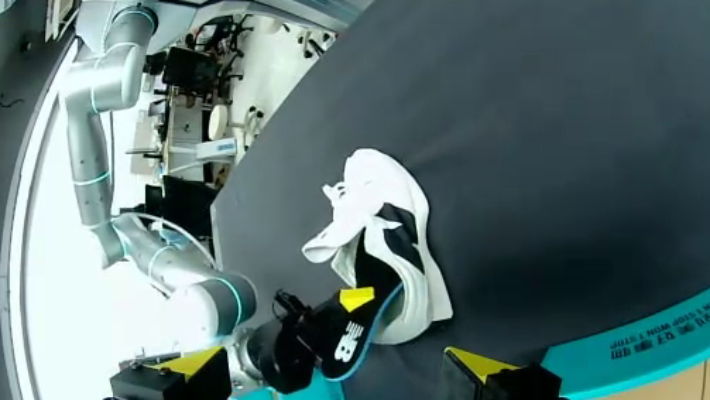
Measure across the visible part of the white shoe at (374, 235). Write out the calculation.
Real size ≈ 23.7 cm
Edge pixels: (335, 187), (442, 318)
Apparent size = √((442 − 335)² + (318 − 187)²) = 169 px
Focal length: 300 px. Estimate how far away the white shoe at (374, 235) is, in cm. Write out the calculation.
Distance from the camera = focal length × real size ÷ apparent size = 300 × 23.7 ÷ 169 = 42.1 cm
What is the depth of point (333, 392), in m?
0.54
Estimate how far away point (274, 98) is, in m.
2.34
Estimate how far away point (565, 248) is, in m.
0.26
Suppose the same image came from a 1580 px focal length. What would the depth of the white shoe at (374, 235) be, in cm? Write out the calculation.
Distance from the camera = focal length × real size ÷ apparent size = 1580 × 23.7 ÷ 169 = 221.6 cm
